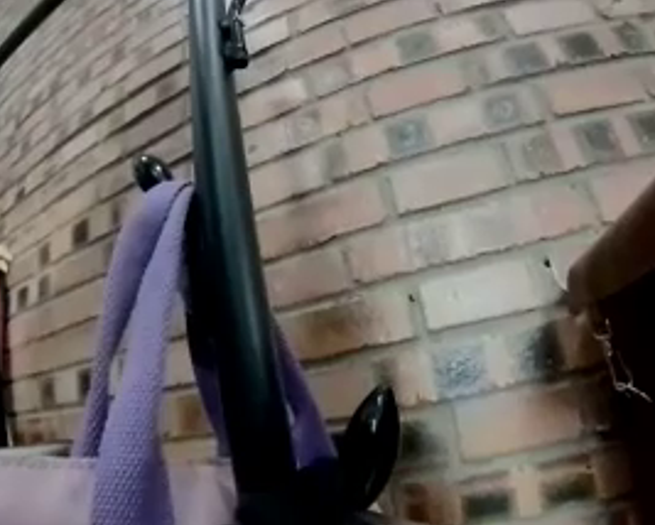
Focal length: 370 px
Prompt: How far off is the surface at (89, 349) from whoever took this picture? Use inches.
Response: The camera is 18.9 inches from the surface at (89, 349).

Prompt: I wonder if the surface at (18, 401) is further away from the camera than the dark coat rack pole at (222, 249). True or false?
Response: True

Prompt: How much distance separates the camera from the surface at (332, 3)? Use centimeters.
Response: The camera is 48.5 centimeters from the surface at (332, 3).

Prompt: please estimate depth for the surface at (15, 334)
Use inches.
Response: I'd say 22.0 inches.

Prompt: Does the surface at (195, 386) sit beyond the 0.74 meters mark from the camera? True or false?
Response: False

